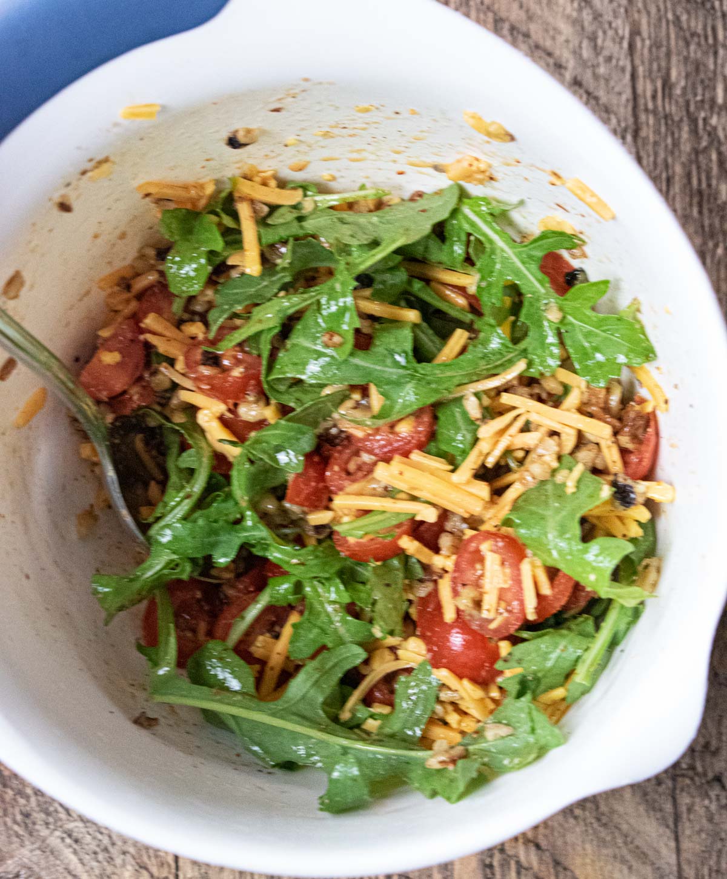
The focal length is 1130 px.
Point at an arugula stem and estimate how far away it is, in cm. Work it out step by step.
Pixel: (288, 724)
Opposite edges: (154, 693), (426, 758)
Apparent size = √((426 − 154)² + (758 − 693)²) = 280 px
True size ≈ 6.5 cm
Depth = focal length × true size / apparent size = 1130 × 6.5 / 280 = 26.2 cm
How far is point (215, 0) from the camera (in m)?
0.22
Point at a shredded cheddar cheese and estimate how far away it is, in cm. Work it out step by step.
Pixel: (560, 416)
Opposite edges: (500, 395), (613, 434)
Apparent size = √((613 − 500)² + (434 − 395)²) = 120 px
True size ≈ 2.7 cm
Depth = focal length × true size / apparent size = 1130 × 2.7 / 120 = 25.4 cm
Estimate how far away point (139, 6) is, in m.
0.22
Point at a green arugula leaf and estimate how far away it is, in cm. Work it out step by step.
Pixel: (391, 368)
Opposite edges: (270, 372), (516, 358)
Apparent size = √((516 − 270)² + (372 − 358)²) = 246 px
True size ≈ 5.7 cm
Depth = focal length × true size / apparent size = 1130 × 5.7 / 246 = 26.2 cm
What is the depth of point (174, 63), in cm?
22.6
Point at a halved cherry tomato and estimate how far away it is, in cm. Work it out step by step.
Pixel: (474, 582)
Opposite edges: (483, 531), (498, 637)
Apparent size = √((498 − 483)² + (637 − 531)²) = 107 px
True size ≈ 2.5 cm
Depth = focal length × true size / apparent size = 1130 × 2.5 / 107 = 26.4 cm
